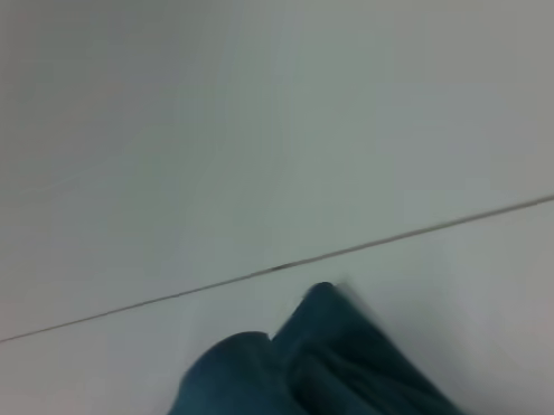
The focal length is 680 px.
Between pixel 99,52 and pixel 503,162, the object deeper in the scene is pixel 99,52.
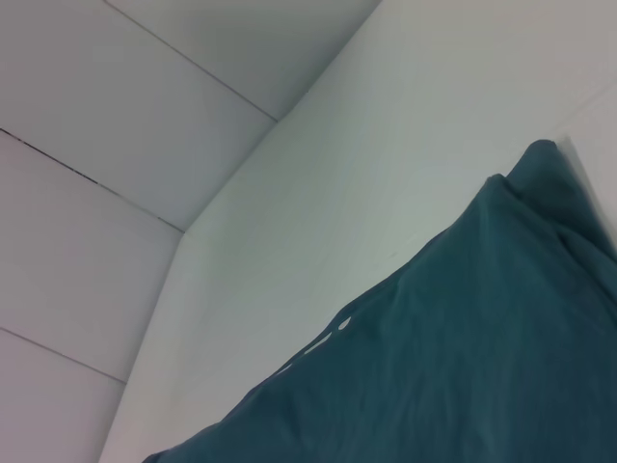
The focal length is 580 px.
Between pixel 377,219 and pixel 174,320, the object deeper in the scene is pixel 174,320.
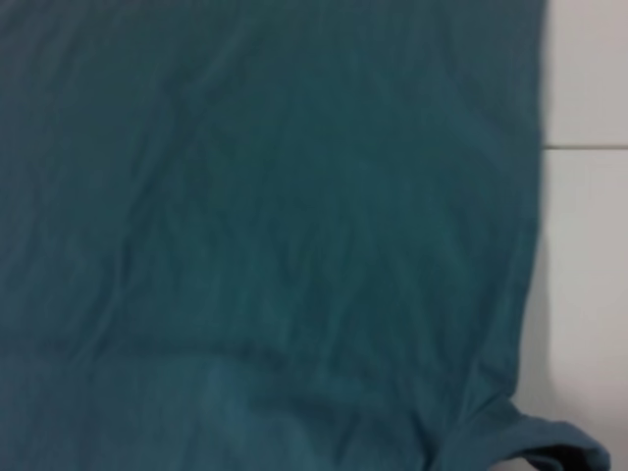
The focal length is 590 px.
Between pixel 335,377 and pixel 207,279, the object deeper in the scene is pixel 207,279.
